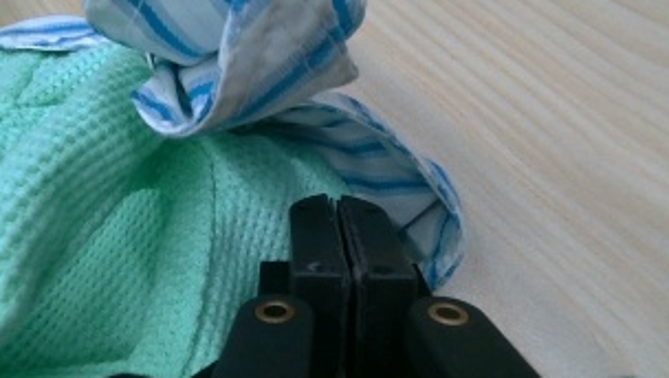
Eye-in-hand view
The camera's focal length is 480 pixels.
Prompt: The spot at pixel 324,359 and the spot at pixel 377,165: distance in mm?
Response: I get 45mm.

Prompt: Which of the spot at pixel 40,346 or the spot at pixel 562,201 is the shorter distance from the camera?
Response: Should be the spot at pixel 40,346.

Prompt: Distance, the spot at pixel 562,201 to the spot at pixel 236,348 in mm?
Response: Somewhere around 96mm.

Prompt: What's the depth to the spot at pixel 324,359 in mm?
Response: The camera is 75mm from the spot at pixel 324,359.

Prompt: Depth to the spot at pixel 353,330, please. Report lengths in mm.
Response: About 76mm from the camera.

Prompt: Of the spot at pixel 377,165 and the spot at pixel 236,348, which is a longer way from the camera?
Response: The more distant is the spot at pixel 377,165.

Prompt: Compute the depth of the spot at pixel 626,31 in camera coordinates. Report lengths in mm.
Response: Close to 153mm.

